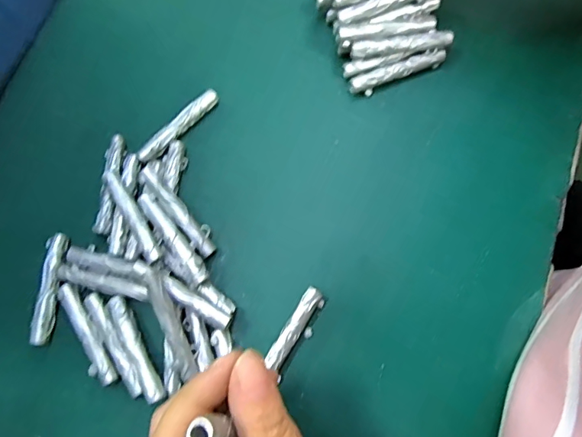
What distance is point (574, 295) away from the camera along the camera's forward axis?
0.22 m

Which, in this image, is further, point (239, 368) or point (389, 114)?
point (389, 114)

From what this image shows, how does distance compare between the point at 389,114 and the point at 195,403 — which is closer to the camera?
the point at 195,403

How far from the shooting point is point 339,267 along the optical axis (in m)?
0.27

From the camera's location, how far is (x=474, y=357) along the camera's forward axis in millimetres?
244

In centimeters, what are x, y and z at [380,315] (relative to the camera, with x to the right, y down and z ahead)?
(5.1, 5.5, 25.7)

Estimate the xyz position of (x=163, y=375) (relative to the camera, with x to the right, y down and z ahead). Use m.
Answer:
(-0.069, 0.085, 0.246)

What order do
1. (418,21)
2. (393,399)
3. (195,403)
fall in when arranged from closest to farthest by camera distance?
(195,403)
(393,399)
(418,21)

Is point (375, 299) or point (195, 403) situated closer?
point (195, 403)

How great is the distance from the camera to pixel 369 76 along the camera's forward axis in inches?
10.99

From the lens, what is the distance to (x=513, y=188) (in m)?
0.27

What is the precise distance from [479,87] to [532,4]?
0.07 meters

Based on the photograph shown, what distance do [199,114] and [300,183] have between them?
0.251ft

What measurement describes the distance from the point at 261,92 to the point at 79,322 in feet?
0.57

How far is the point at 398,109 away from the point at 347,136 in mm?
37

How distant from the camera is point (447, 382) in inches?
9.50

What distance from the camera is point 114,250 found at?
262mm

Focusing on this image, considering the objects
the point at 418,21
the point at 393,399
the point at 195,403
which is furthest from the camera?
the point at 418,21

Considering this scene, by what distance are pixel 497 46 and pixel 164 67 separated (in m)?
0.22

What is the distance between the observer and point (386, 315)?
0.843ft

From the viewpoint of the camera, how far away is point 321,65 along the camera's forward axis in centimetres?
29.6

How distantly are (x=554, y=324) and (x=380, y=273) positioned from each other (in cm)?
8.9

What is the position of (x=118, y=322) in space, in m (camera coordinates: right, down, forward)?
(-0.095, 0.058, 0.252)
